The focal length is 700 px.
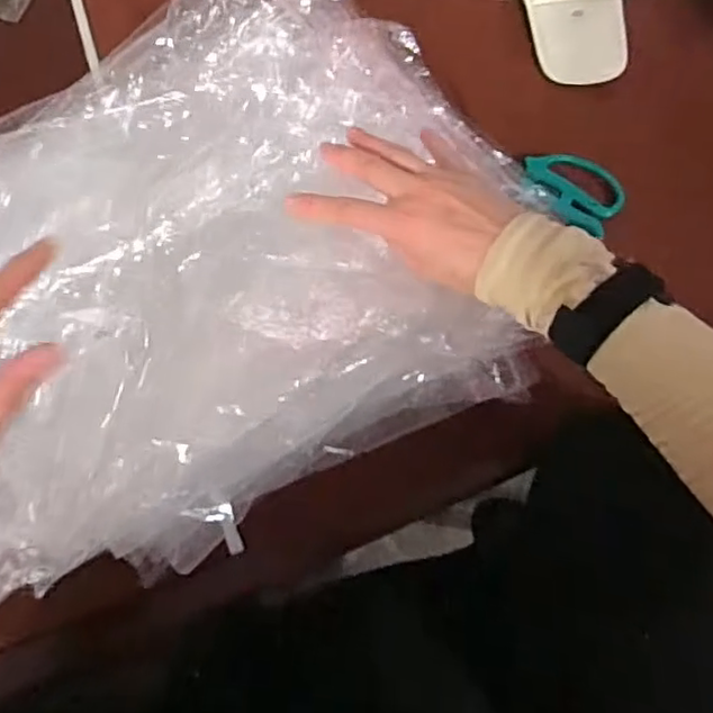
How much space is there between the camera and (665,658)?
517mm

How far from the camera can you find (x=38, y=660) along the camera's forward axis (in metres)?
0.50

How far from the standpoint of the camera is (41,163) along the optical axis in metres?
0.47

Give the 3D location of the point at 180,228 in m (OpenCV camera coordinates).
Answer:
(-0.130, -0.097, 0.495)

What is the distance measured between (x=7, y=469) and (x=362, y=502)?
264 mm

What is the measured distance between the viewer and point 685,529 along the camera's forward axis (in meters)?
0.51

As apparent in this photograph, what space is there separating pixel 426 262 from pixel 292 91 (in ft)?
0.59

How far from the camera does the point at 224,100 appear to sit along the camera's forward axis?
1.604 ft

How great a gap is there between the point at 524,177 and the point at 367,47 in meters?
0.17

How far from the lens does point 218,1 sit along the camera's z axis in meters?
0.47

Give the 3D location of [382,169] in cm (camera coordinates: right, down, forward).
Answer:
(1.6, -12.9, 45.1)

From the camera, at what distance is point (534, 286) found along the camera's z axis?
39.8cm

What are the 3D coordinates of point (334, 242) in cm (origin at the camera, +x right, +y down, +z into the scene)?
(-1.9, -9.2, 52.1)

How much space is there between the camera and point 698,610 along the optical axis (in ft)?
1.66

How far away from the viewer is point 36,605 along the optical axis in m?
0.50
